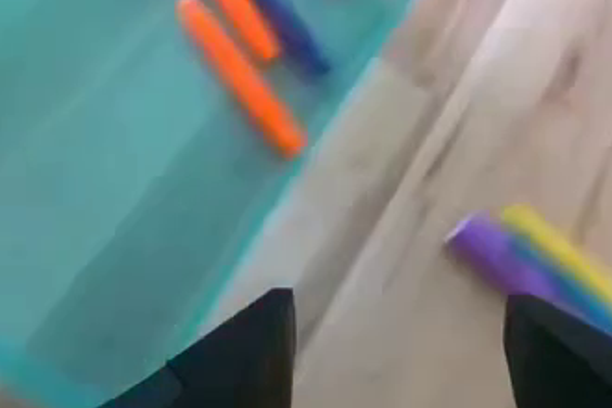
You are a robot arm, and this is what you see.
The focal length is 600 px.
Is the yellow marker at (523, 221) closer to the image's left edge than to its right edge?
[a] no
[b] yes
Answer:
a
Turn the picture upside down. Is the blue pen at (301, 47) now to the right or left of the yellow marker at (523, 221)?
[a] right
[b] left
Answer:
a
